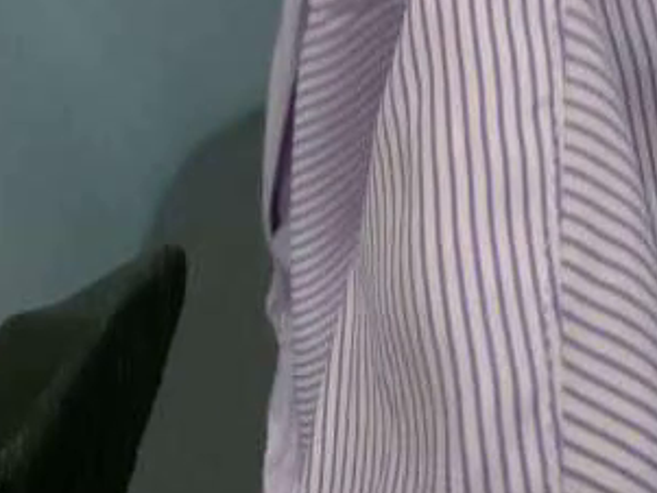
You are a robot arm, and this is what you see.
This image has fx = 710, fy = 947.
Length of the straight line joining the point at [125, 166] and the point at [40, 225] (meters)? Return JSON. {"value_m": 0.124}
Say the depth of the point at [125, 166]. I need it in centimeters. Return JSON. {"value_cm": 69.0}
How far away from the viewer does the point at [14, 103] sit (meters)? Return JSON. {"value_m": 0.581}
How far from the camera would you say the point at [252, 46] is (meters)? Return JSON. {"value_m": 0.680}
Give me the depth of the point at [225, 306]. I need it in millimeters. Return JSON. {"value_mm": 606}
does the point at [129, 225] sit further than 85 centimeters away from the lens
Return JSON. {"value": false}
